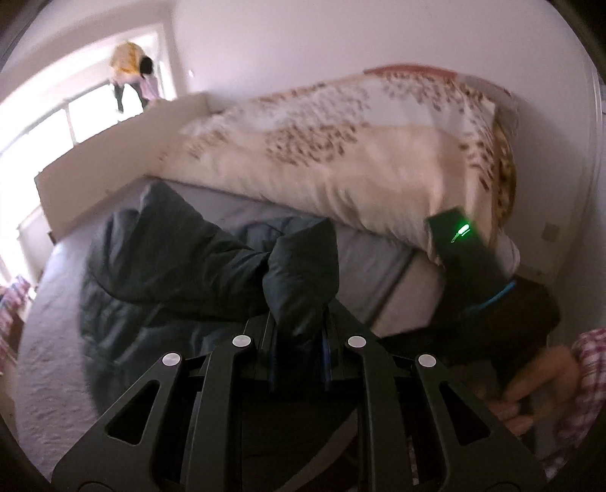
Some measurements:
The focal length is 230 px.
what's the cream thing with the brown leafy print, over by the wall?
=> It looks like a folded duvet or similar bedding.
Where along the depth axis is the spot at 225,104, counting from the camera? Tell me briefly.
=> Seen from the camera, the spot at 225,104 lies at a depth of 163.7 centimetres.
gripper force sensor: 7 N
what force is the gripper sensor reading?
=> The gripper force sensor reads 7 N.
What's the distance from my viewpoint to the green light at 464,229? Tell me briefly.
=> The green light at 464,229 lies at roughly 14.0 centimetres from the camera.
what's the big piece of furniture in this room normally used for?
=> It's normally used for sleeping or resting on.
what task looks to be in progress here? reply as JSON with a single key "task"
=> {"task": "handling a dark padded garment on a bed with grippers"}
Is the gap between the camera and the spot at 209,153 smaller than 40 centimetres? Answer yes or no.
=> no
